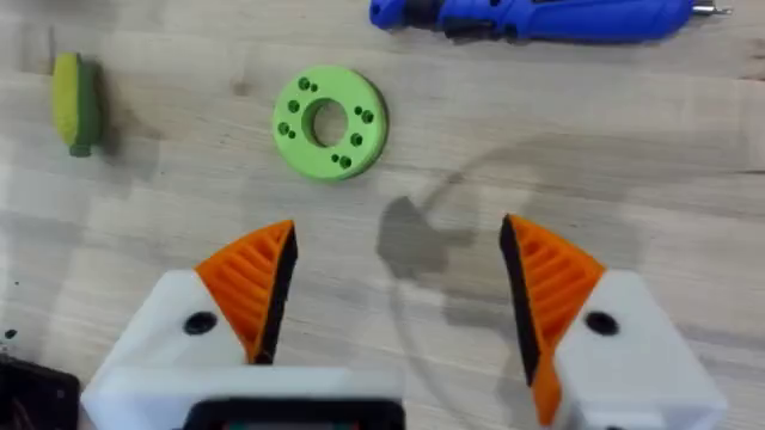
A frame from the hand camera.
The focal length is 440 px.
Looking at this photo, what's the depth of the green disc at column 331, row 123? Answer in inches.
13.9

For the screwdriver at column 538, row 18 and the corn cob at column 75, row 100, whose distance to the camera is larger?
corn cob

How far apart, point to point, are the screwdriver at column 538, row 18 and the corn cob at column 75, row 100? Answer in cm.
37.9

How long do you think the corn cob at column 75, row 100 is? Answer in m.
0.091

